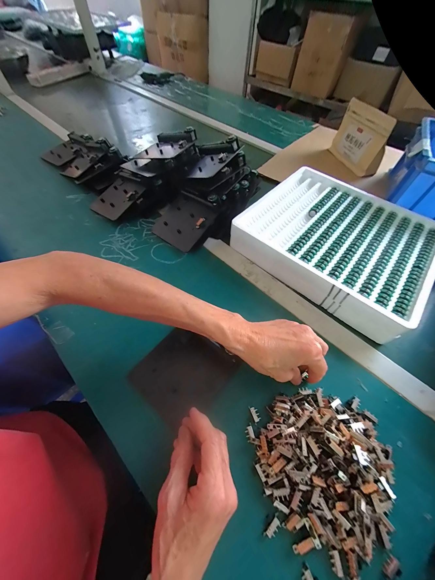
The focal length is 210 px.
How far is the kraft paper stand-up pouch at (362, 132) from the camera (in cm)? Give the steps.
Edges: (377, 109), (351, 171)
Actual size ≈ 18.7 cm
Size in the image = √((377 − 351)² + (171 − 109)²) = 67 px
Depth = focal length × actual size / size in the image = 210 × 18.7 / 67 = 58.6 cm
